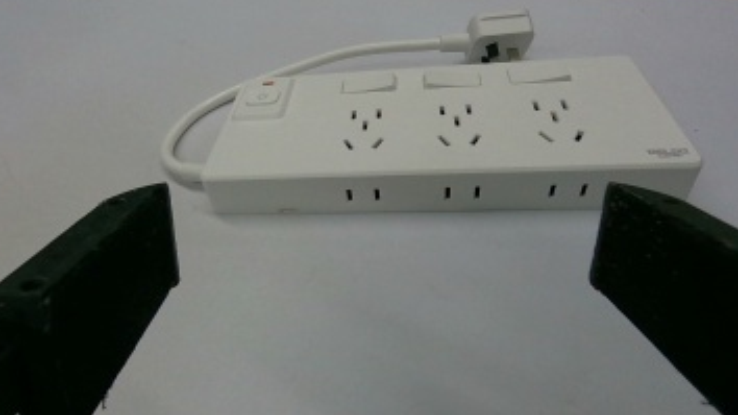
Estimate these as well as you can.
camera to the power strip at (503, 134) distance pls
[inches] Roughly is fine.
Looks like 8 in.
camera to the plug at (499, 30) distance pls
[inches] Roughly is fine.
Looks like 10 in.
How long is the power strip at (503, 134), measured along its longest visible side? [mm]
About 210 mm.
